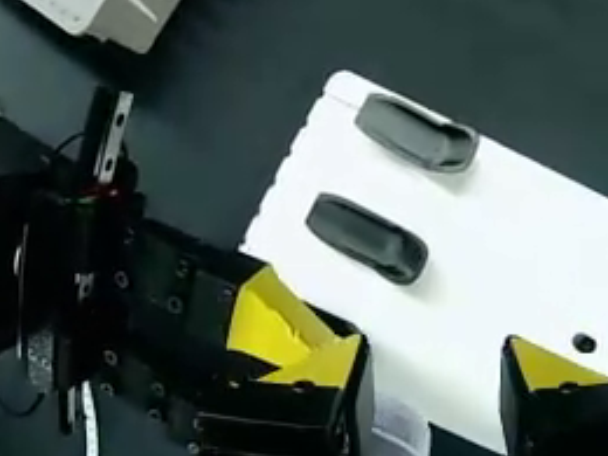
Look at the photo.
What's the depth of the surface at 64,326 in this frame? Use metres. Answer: Around 0.153m.
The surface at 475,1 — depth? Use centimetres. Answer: Estimated at 27.1cm.
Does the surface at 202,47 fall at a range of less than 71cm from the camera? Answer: yes
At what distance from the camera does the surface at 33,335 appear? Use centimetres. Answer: The surface at 33,335 sits about 15.8cm away.
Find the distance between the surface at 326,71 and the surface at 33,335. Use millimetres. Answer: It's about 227mm.
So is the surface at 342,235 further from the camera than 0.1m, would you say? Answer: yes
